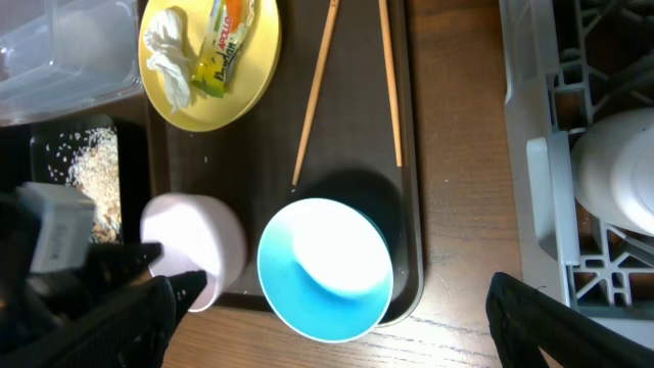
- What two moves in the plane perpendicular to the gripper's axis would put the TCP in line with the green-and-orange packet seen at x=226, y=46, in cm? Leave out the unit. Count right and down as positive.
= (-10.3, -5.7)
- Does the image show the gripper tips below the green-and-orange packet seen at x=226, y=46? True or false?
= True.
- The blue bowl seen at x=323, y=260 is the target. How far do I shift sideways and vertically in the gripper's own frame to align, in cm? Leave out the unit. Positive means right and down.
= (-0.2, 12.6)
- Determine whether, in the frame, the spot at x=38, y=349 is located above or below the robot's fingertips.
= Below.
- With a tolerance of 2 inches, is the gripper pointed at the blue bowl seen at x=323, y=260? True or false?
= False.
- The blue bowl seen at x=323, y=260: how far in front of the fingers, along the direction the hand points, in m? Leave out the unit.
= 0.184
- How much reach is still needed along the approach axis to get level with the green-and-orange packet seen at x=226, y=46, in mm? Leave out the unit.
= 295
